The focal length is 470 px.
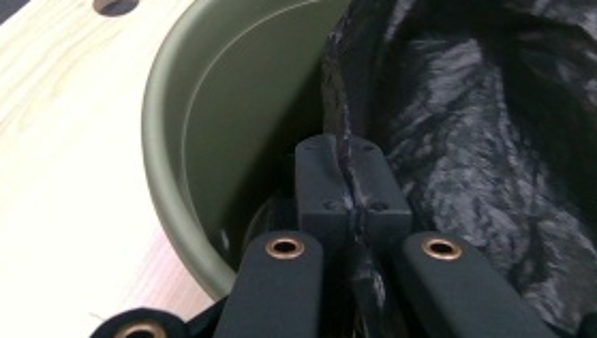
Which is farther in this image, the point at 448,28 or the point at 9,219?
the point at 9,219

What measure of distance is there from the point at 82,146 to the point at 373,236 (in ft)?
1.23

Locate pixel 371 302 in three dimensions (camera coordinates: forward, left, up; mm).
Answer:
(74, -11, -21)

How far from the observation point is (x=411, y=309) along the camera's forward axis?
0.07 meters

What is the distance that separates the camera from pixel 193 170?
0.22m

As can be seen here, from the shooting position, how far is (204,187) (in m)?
0.24

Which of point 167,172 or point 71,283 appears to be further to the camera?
point 71,283

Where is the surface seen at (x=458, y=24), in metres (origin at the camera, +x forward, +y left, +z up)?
(0.171, -0.060, 0.054)

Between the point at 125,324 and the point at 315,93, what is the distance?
0.822ft

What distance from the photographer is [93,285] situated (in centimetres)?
33.9

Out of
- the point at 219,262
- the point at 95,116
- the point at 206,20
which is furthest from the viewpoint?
the point at 95,116

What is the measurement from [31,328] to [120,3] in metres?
0.34

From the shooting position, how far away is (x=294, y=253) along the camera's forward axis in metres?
0.07

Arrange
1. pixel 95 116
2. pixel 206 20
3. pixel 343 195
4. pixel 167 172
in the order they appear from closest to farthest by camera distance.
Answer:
pixel 343 195 < pixel 167 172 < pixel 206 20 < pixel 95 116

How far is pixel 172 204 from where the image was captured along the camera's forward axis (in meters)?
0.16

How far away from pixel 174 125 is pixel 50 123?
0.27m

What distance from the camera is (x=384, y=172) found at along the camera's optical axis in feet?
0.31

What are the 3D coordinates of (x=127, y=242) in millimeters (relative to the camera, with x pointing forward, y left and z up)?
(356, 131, -56)

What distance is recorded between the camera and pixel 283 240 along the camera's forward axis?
7.6 cm

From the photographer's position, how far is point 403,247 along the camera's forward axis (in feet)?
0.24

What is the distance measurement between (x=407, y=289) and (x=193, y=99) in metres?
0.17

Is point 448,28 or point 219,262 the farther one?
point 448,28

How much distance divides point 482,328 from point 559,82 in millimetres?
135
